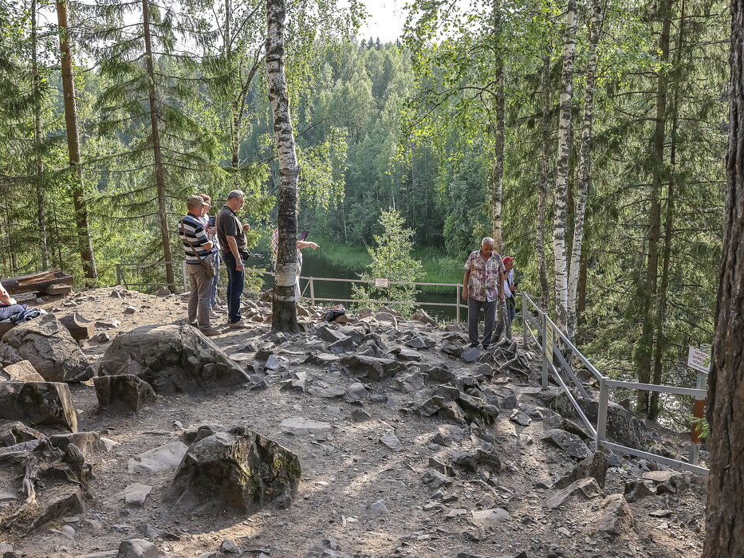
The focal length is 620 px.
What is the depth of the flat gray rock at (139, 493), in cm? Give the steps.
Edges: (123, 490), (151, 490)
Actual span ~ 18.6 cm
Span in pixels = 151 - 123 = 28 px
Distance from the camera = focal length * actual span / span in pixels = 620 * 18.6 / 28 = 411.9 cm
